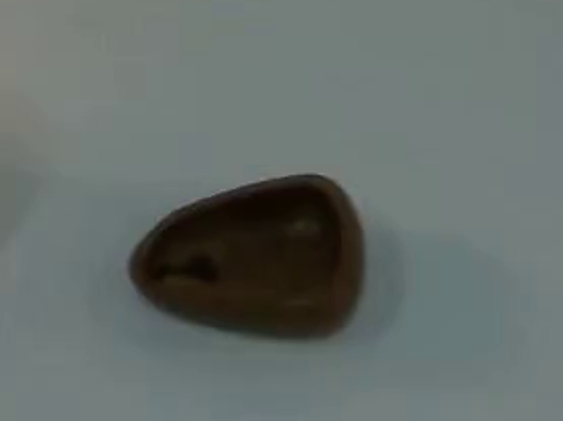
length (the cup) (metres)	0.095
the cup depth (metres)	0.512
